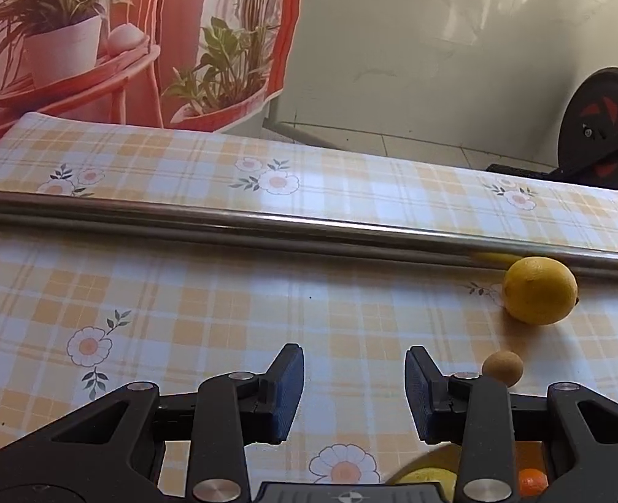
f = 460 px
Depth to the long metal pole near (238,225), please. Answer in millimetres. Around 342 mm.
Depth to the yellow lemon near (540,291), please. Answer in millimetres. Around 310 mm.
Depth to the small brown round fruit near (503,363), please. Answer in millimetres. Around 282 mm.
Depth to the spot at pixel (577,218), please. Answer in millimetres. Around 469 mm.
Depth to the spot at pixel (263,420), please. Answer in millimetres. Around 97 mm.
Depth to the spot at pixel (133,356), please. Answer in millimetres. Around 273 mm.
